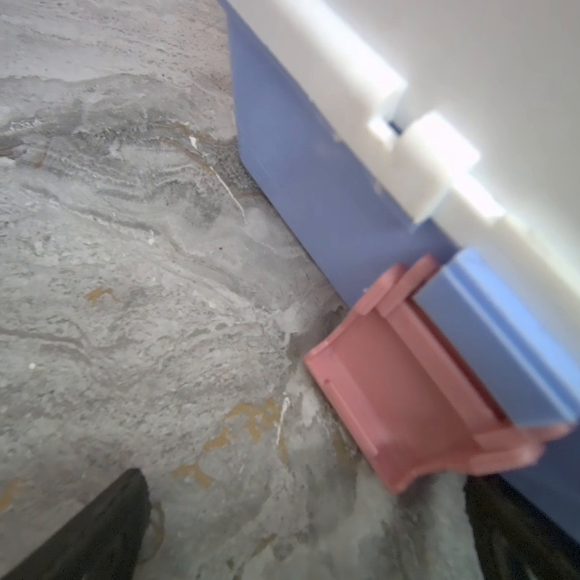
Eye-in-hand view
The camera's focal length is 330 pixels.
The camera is 12.0cm above the floor.
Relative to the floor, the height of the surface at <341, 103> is 7.7cm.
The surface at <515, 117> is 9.1cm above the floor.
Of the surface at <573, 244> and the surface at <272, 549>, the surface at <272, 549> is lower.
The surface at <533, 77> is 9.6cm above the floor.
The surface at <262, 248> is 0.0cm above the floor.
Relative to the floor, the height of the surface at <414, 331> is 4.8cm.
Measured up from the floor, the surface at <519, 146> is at 8.9cm.
